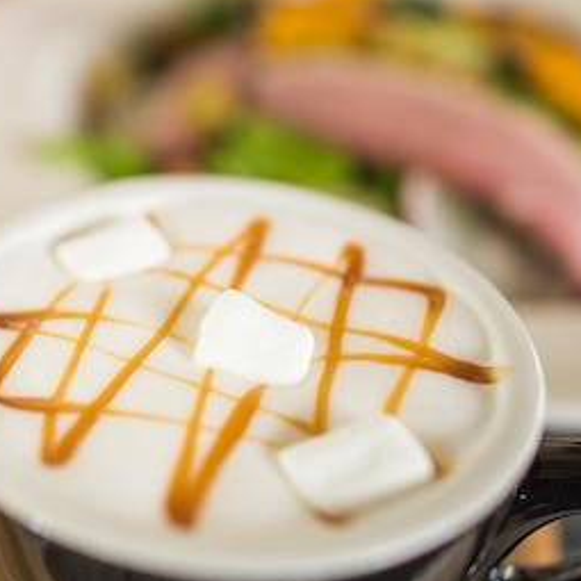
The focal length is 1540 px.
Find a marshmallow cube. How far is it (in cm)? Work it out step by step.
Location: (356, 465)
Edge pixels: (285, 477), (429, 454)
Size in pixels = sqrt((429 - 285)^2 + (477 - 454)^2) = 146 px
Real size: about 2.0 cm
Distance = focal length * real size / size in pixels = 1540 * 2.0 / 146 = 21.1 cm
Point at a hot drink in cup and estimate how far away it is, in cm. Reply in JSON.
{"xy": [258, 456], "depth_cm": 21.2}
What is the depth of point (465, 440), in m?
0.216
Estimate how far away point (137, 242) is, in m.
0.241
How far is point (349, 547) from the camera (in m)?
0.200
